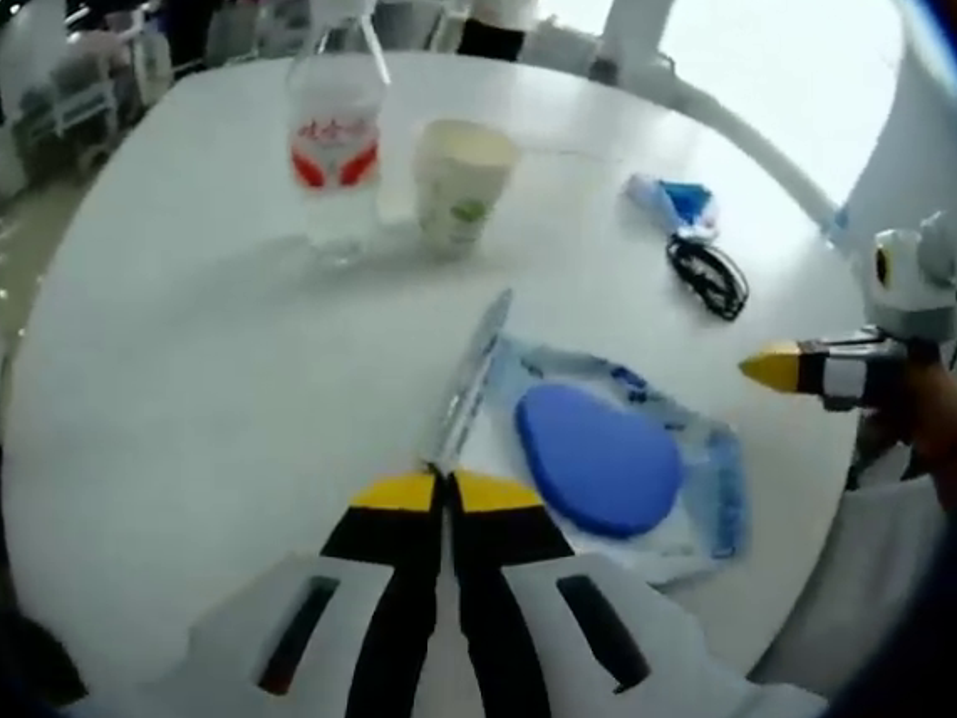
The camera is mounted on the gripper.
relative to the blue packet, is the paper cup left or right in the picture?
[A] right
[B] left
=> [B] left
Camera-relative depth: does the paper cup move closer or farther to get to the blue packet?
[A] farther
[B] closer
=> [A] farther
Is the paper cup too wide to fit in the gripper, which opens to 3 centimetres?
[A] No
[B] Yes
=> [B] Yes
